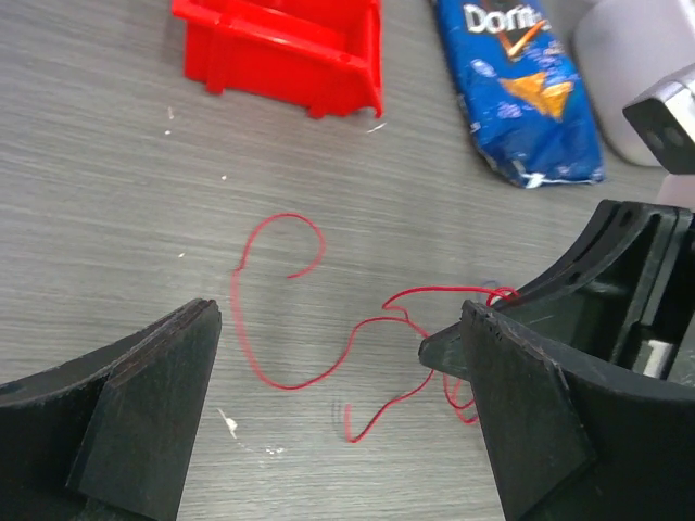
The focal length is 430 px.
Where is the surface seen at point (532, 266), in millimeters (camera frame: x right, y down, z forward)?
(189, 4, 437)

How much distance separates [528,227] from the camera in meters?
0.451

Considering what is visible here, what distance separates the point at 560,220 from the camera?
47.2cm

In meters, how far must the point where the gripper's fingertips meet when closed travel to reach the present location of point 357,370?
0.201

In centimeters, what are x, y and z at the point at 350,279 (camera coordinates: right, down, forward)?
(0.1, 1.4, 35.8)

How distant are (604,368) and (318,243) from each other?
0.283 metres

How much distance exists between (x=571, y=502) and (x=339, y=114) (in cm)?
36.6

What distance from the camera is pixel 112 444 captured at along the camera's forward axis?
8.2cm

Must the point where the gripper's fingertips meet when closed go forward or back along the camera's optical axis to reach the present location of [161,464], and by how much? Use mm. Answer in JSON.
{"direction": "back", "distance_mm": 46}

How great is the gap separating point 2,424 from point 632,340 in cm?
19.6

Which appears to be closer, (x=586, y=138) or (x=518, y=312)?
(x=518, y=312)

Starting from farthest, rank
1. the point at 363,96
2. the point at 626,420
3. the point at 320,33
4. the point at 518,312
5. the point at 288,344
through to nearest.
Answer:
1. the point at 320,33
2. the point at 363,96
3. the point at 288,344
4. the point at 518,312
5. the point at 626,420

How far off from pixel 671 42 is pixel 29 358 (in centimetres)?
63.6

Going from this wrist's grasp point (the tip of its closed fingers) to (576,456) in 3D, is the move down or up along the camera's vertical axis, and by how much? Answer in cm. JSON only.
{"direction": "down", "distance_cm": 1.7}

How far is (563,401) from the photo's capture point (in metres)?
0.082

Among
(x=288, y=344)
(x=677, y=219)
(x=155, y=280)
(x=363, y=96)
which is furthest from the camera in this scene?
(x=363, y=96)

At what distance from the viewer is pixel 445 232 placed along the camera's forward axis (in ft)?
1.339

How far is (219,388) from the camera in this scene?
0.977 feet

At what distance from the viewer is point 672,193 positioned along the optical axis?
0.682ft

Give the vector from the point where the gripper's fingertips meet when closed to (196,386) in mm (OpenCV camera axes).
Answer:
(-43, 19, -21)

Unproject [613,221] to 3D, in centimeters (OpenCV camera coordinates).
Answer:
(11.1, -1.7, 17.8)

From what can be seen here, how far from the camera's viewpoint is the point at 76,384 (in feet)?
0.257

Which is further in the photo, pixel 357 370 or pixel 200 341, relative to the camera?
pixel 357 370

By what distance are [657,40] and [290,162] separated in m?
0.422

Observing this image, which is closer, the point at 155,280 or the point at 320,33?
the point at 155,280

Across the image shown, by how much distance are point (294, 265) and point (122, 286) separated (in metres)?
0.125

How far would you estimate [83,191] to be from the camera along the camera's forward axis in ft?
0.984
